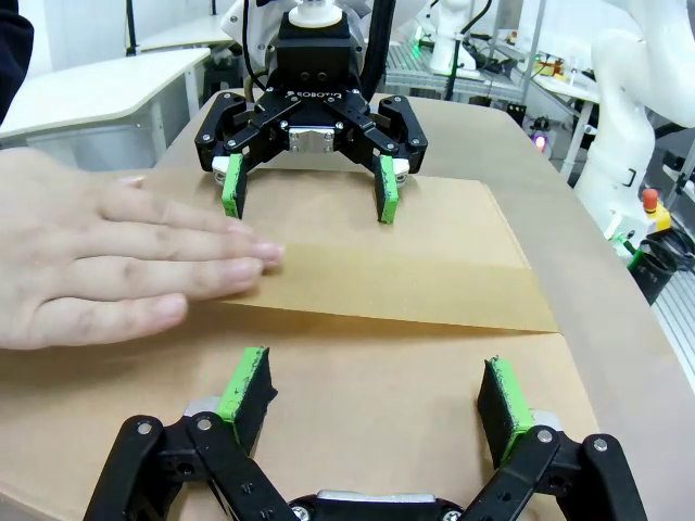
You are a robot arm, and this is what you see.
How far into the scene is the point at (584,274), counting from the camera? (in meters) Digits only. 0.375
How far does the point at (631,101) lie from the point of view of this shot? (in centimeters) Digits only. 47.4
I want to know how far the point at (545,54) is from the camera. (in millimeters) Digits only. 1454
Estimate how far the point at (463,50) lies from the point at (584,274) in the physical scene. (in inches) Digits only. 55.0
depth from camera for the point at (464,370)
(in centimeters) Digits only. 15.4
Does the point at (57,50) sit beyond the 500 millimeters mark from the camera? yes
